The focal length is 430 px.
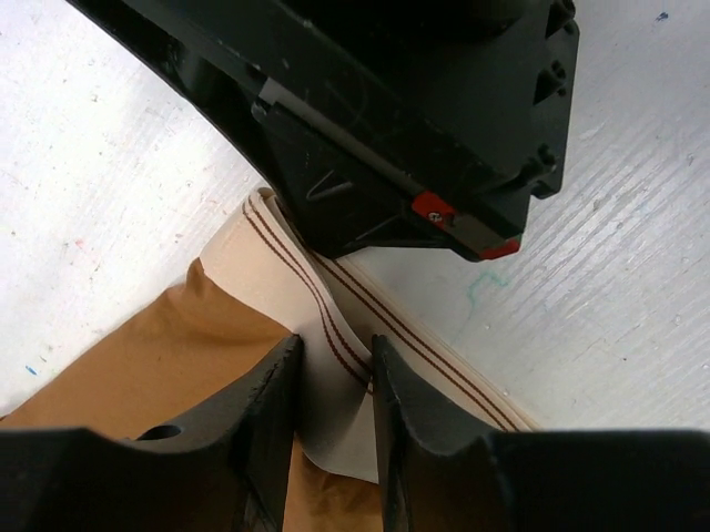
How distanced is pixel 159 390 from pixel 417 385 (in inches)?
4.82

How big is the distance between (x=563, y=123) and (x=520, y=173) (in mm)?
21

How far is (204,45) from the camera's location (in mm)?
62

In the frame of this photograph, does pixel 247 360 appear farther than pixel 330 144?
Yes

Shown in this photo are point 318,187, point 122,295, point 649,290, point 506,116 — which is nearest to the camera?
point 506,116

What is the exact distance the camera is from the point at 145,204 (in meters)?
0.18

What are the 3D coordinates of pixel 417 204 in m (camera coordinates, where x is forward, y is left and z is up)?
(0.071, -0.009, 0.011)

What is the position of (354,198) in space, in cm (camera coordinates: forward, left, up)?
(11.6, 0.2, 1.9)

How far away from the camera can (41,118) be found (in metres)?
0.18

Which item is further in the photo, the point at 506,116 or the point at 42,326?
the point at 42,326

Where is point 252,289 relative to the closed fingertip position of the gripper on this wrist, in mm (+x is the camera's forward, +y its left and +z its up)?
(1, 30, 17)

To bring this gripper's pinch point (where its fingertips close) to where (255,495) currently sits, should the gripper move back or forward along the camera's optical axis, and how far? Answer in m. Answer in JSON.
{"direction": "back", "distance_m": 0.072}

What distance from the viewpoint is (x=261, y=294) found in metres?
0.15

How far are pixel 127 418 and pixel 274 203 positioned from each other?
0.382 ft

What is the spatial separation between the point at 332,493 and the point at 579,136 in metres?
0.15

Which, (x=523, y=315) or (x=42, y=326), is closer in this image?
(x=523, y=315)

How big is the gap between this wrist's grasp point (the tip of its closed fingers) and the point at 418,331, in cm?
3.2

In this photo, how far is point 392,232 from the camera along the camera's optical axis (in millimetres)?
117

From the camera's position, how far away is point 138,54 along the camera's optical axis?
0.255 ft

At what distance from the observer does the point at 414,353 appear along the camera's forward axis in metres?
0.16

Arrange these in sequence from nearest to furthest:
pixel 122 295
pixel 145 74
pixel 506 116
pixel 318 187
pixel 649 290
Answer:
pixel 506 116 < pixel 318 187 < pixel 649 290 < pixel 145 74 < pixel 122 295

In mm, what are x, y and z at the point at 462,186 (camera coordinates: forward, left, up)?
(60, -14, 12)

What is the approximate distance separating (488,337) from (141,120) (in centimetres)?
15.8

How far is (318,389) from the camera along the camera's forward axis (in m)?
0.14

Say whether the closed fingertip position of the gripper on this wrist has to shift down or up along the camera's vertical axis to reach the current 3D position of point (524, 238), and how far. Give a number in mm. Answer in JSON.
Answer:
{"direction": "up", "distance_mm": 35}

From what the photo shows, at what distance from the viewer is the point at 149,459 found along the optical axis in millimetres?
41

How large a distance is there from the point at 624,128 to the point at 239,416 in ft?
0.46
